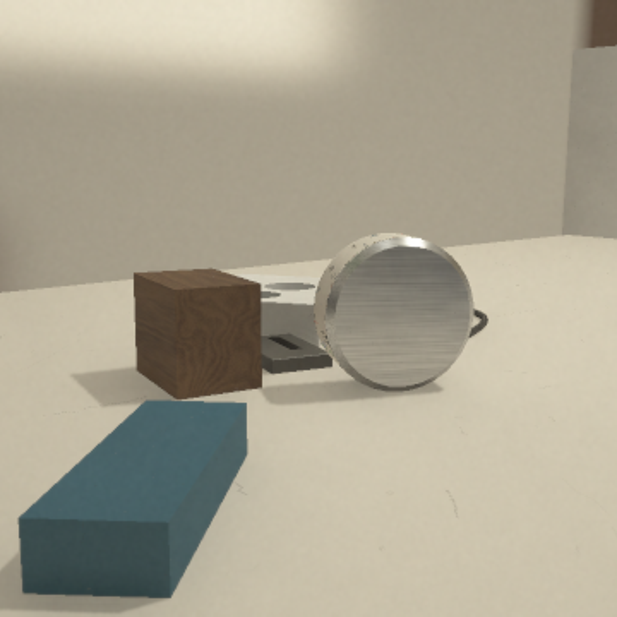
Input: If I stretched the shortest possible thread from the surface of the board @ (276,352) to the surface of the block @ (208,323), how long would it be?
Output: About 1.8 cm.
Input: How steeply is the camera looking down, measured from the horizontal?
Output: About 10°.
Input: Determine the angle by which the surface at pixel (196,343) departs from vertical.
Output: About 0°.
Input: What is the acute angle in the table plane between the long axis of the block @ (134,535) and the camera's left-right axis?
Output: About 83°.
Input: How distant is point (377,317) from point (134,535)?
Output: About 22.0 cm.
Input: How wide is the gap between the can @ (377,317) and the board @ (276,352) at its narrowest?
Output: About 3.0 cm.
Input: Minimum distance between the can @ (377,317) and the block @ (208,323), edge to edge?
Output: About 2.9 cm.
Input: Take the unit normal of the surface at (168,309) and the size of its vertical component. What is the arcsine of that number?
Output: About 0°.
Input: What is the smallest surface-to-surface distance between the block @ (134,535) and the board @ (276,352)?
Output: About 13.3 cm.
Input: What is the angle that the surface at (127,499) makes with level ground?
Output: About 0°.
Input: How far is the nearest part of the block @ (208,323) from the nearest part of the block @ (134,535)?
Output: About 7.7 cm.
